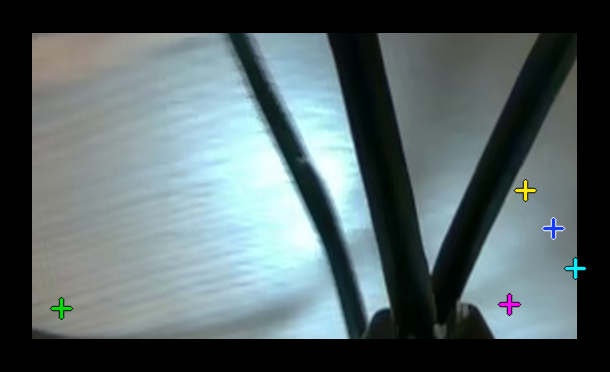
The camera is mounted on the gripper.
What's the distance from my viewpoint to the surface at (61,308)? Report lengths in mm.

263 millimetres

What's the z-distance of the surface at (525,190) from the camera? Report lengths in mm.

222 millimetres

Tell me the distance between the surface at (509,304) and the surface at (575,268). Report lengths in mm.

30 millimetres

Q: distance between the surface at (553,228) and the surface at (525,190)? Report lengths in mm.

21 millimetres

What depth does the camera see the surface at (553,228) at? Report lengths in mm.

230 millimetres

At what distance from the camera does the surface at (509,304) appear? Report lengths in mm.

252 millimetres

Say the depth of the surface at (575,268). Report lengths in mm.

241 millimetres

